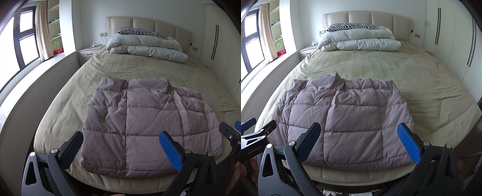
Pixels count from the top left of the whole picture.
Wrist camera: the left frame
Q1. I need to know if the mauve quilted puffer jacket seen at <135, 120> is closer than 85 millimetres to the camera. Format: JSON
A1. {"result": false}

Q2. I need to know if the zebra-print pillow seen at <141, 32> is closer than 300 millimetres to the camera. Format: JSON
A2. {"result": false}

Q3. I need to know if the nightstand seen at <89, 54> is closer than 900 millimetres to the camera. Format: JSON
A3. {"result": false}

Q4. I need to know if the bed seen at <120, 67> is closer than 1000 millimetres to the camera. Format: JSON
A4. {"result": true}

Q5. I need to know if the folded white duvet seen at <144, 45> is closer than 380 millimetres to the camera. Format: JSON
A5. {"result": false}

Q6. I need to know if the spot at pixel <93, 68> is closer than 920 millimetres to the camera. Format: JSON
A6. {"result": true}

